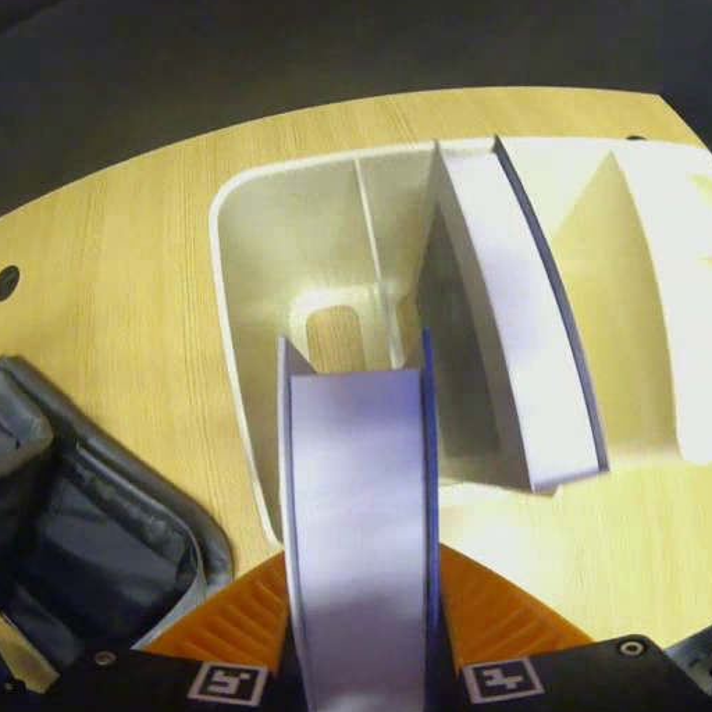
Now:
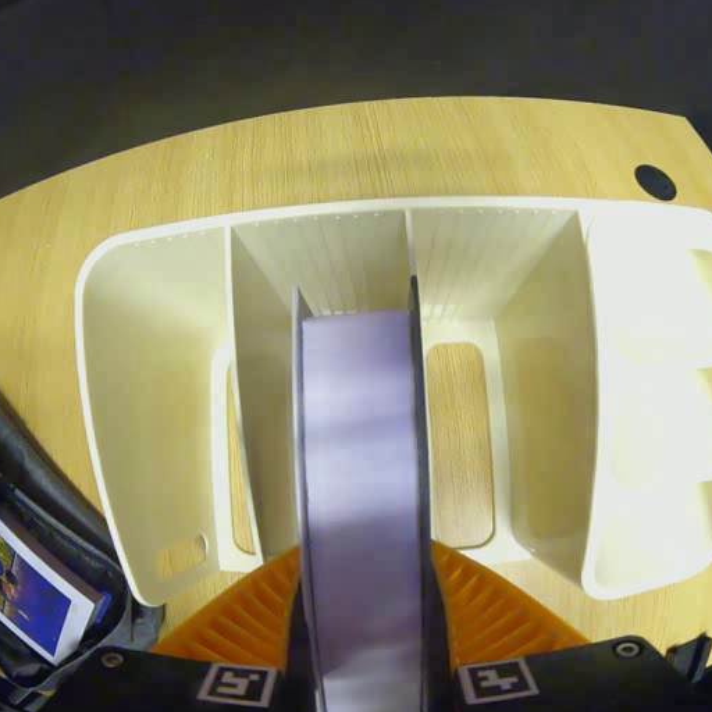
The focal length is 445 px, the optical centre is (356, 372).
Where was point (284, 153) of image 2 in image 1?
[323, 141]
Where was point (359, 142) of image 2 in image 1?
[388, 129]
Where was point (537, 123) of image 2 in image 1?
[536, 107]
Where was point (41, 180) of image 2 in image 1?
[79, 178]
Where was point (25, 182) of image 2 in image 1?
[64, 181]
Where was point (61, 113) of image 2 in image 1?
[111, 108]
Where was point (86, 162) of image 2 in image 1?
[127, 158]
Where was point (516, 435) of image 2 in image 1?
hidden
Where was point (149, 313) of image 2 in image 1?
[249, 255]
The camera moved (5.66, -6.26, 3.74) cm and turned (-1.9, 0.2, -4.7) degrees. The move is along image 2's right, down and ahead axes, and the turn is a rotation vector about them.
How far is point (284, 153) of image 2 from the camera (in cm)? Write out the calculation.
In image 1: (323, 141)
Lens distortion: too large to triangulate
Depth ≈ 38.3 cm
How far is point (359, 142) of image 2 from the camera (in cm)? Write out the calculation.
In image 1: (388, 129)
Lens distortion: too large to triangulate
Depth ≈ 37.8 cm
